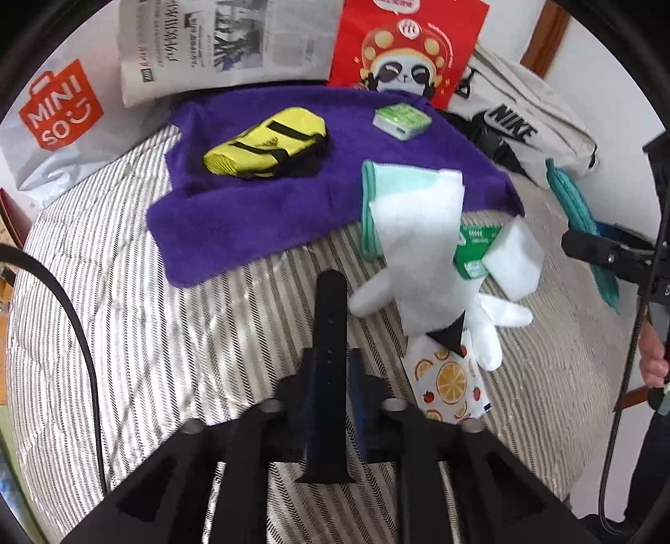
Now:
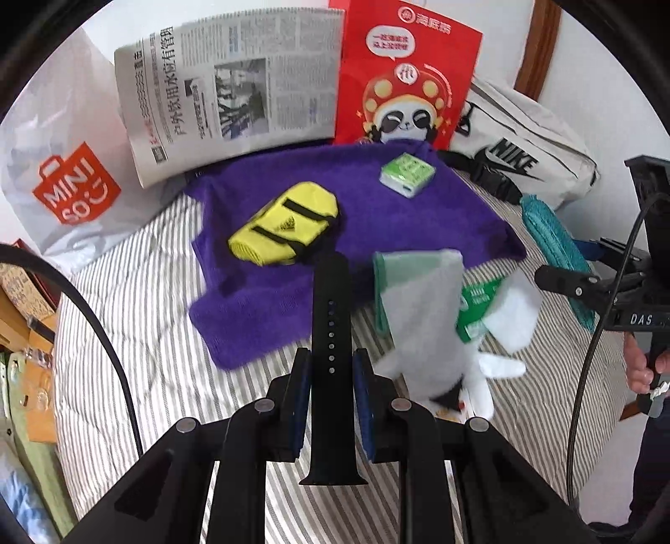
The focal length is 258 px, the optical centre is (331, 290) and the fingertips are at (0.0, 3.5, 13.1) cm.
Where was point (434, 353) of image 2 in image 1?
[431, 280]
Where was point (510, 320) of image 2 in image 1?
[512, 268]
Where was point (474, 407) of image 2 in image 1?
[478, 355]
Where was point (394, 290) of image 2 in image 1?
[386, 199]
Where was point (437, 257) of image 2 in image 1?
[436, 175]
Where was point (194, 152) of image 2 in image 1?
[183, 78]
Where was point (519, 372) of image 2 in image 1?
[525, 321]
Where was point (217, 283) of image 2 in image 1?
[183, 184]
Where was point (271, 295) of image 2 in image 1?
[244, 198]
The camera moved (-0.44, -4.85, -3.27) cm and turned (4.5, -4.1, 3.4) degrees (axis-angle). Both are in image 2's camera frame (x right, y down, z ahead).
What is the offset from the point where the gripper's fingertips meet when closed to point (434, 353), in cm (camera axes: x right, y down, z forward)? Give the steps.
Same point in image 1: (431, 280)
Lens distortion: too large to triangulate
Estimated depth ≈ 17.4 cm
Right of the camera ≈ 7.5 cm
Down from the camera ≈ 4.7 cm
Offset = (right, down, depth) − fingertips = (7.5, 4.7, 17.4) − (0.0, 3.5, 13.1) = (7.5, 1.2, 4.3) cm
Is that point where the fingertips would close? no
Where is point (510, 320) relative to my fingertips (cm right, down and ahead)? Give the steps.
Same point in image 1: (512, 268)
Lens distortion: too large to triangulate
Estimated depth ≈ 19.3 cm
Right of the camera ≈ 16.4 cm
Down from the camera ≈ 2.8 cm
Offset = (right, down, depth) − fingertips = (16.4, 2.8, 19.3) − (0.0, 3.5, 13.1) = (16.4, -0.7, 6.2) cm
Is that point where the fingertips would close? no
